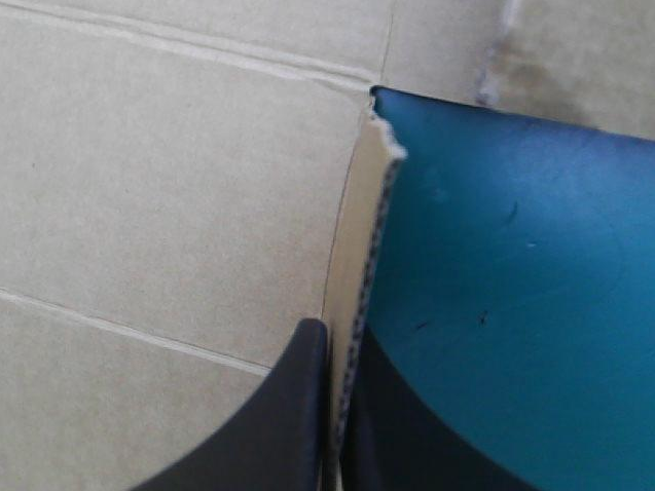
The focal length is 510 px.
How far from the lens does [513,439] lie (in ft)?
0.552

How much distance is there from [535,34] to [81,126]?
0.146m

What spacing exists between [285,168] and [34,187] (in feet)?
0.311

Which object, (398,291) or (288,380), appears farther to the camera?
(398,291)

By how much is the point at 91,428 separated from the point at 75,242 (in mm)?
76

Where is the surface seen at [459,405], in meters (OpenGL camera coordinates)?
(0.043, -0.052, -0.170)

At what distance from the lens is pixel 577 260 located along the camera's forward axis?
0.149 m

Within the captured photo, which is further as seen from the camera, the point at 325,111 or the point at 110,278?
the point at 110,278

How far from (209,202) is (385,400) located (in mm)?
106

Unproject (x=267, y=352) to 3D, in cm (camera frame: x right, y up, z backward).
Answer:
(-2.1, -3.7, -18.0)

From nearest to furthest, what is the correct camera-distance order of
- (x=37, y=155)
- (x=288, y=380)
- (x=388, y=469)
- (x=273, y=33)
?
(x=388, y=469)
(x=288, y=380)
(x=273, y=33)
(x=37, y=155)

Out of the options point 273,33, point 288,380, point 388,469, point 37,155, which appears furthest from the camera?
point 37,155

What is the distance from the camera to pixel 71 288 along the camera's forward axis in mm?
191

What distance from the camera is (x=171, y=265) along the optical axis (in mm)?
179

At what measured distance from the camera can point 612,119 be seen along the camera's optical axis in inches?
5.37

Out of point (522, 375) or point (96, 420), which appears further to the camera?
point (96, 420)

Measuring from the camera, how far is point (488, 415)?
168 mm

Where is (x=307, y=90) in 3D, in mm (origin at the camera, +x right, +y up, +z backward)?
(-6, 47, -153)

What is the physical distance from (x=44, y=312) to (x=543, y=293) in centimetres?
17.8

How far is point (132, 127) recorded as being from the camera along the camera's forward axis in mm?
169

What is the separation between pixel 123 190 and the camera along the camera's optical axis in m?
0.176

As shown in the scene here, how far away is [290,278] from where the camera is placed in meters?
0.171

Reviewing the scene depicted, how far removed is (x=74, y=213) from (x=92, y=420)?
0.083 meters
